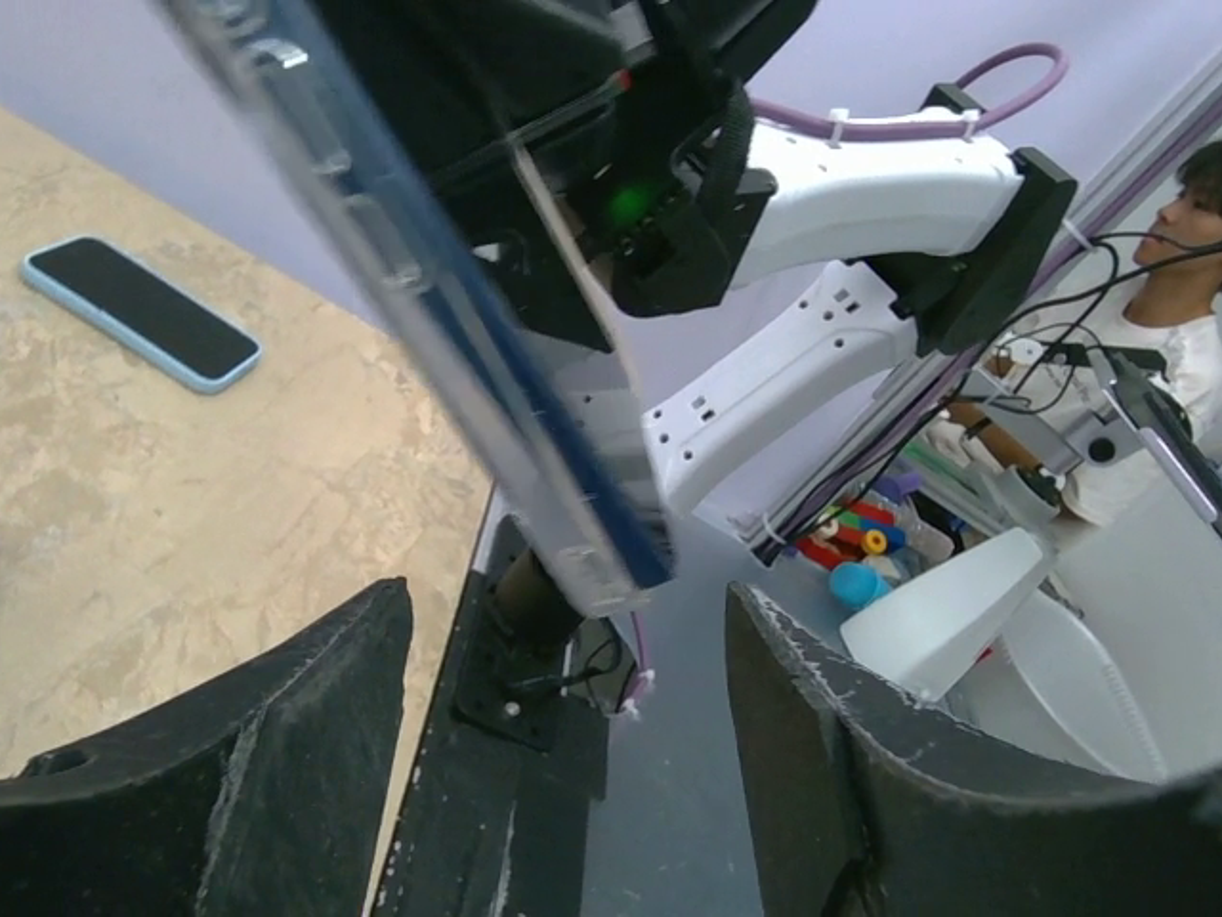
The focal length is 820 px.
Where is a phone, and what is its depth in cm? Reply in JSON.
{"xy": [77, 272], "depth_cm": 56.6}
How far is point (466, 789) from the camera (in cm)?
46.8
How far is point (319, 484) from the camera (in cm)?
57.6
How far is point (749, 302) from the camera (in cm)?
76.0
